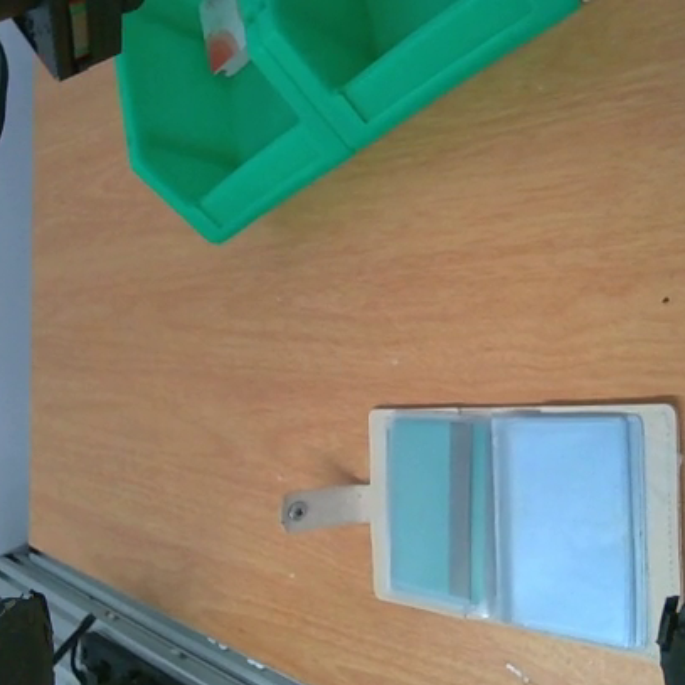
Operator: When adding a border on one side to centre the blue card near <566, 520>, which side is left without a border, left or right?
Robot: Left.
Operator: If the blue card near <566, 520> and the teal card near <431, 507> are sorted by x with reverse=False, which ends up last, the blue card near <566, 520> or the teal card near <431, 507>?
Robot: The blue card.
